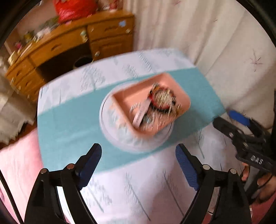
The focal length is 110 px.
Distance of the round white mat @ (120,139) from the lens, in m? 0.252 m
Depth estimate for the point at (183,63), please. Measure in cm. 37.9 cm
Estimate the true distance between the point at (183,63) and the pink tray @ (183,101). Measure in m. 0.217 m
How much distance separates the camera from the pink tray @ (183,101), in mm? 277 mm
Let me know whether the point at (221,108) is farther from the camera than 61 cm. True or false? False
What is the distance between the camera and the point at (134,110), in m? 0.281 m
